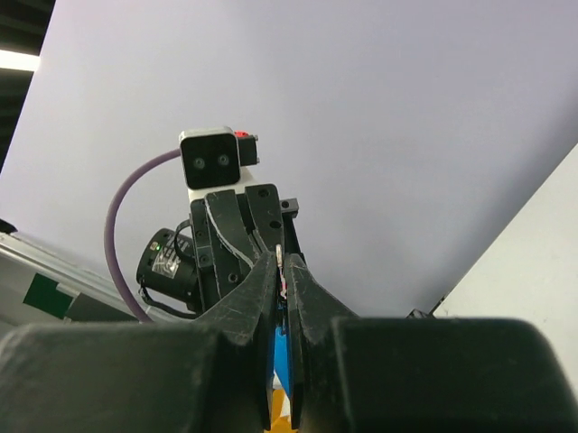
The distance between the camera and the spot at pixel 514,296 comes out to 61.1 cm.
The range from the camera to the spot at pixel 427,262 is 77.9 cm.
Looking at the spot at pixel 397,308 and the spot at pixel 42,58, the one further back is the spot at pixel 397,308.
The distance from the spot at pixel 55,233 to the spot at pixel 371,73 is 70.7 cm.
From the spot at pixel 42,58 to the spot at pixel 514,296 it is 92.8 cm.
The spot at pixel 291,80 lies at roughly 64.4 cm from the camera.
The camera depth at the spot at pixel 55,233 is 73.4 cm.
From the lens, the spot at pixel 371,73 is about 64.4 cm away.
